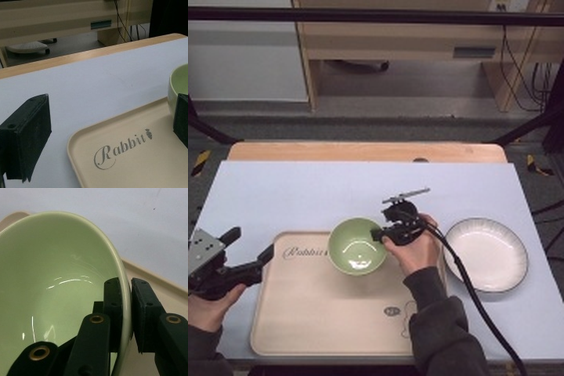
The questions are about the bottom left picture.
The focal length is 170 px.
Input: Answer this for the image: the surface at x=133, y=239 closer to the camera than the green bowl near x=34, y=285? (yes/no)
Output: no
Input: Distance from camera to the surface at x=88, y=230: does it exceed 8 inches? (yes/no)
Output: no
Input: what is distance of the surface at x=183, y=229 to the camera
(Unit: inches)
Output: 6.3 inches
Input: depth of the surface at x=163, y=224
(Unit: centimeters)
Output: 17.0 centimeters
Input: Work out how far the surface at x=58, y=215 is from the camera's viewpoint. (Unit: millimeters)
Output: 91 millimeters
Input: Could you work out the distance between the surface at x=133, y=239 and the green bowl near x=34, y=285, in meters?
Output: 0.107 meters
